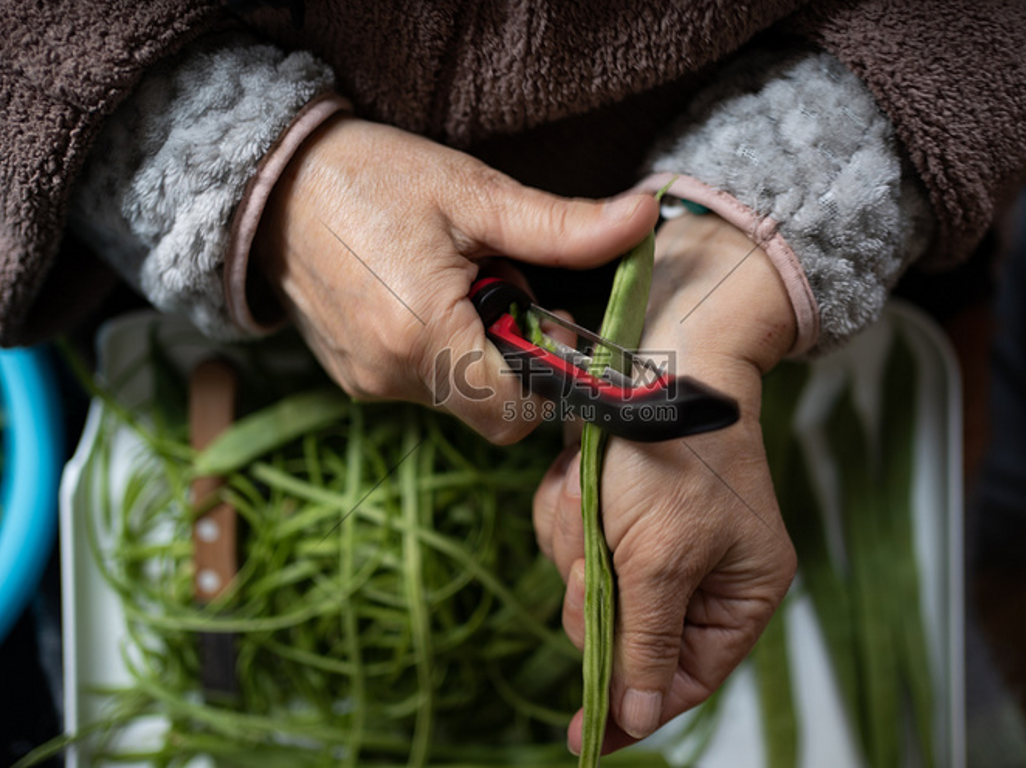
- the pink sleeve trim at (259, 200) span: 91 millimetres
- estimated 3D distance, the pink sleeve trim at (259, 200) to the red handled tool at (602, 394): 157 millimetres
- greater camera distance (the red handled tool, the pink sleeve trim at (259, 200)): the pink sleeve trim
